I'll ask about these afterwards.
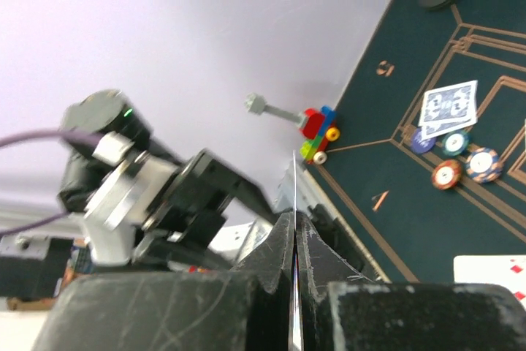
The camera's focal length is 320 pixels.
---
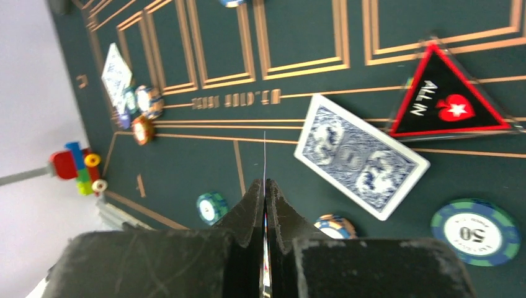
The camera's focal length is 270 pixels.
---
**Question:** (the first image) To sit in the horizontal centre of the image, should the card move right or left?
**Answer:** left

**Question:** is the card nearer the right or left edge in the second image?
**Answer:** right

